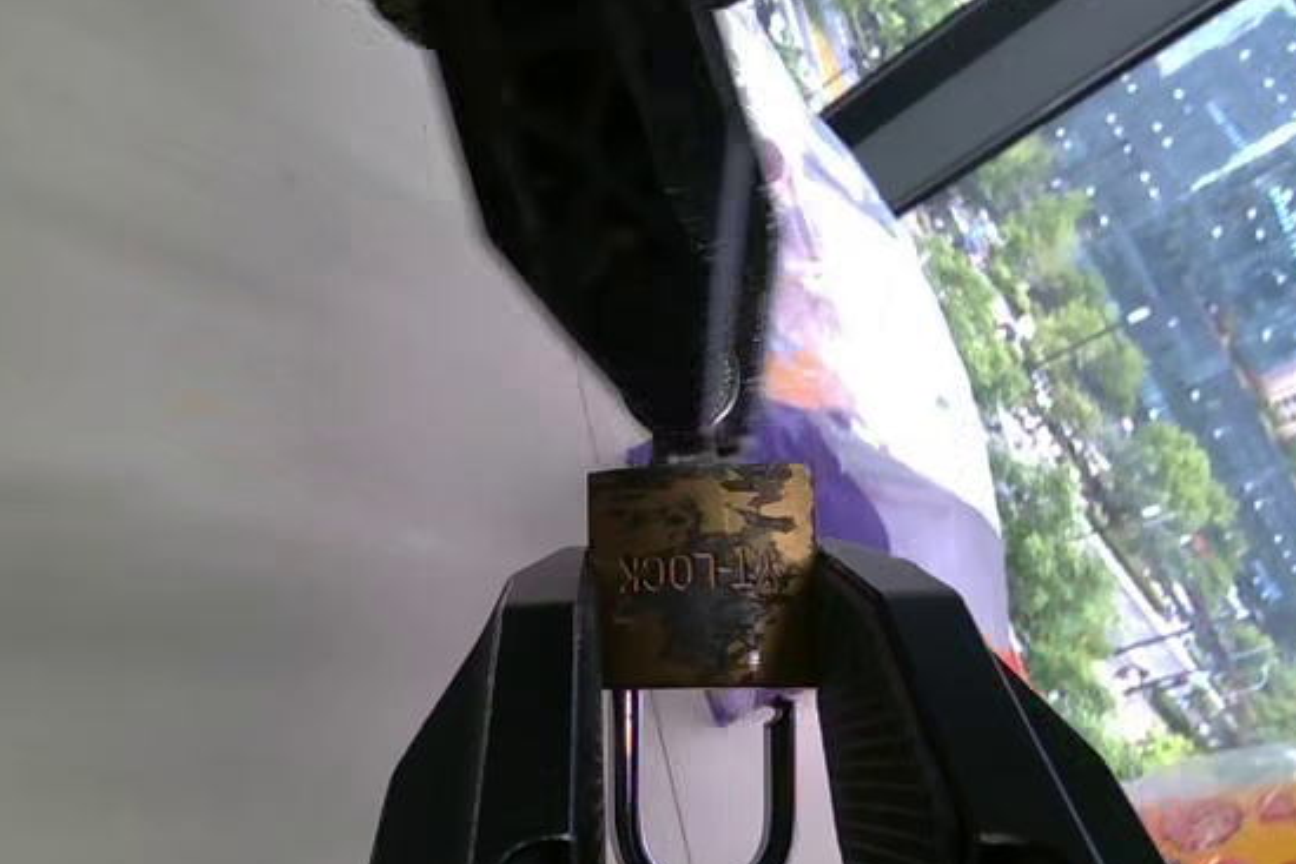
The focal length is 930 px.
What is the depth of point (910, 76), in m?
0.88
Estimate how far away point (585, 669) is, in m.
0.08
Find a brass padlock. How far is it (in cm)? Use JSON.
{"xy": [701, 575], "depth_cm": 9.4}
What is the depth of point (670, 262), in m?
0.10
